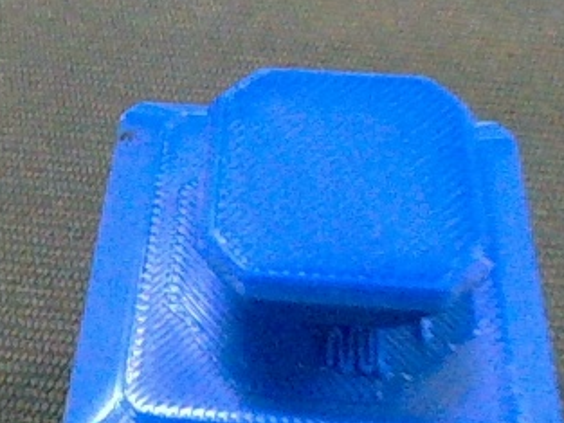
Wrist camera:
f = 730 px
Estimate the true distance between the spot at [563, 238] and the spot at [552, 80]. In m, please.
0.049 meters

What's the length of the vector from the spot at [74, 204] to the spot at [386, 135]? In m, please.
0.098 meters

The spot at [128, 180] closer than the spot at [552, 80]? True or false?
true

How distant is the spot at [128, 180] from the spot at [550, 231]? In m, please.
0.107 meters

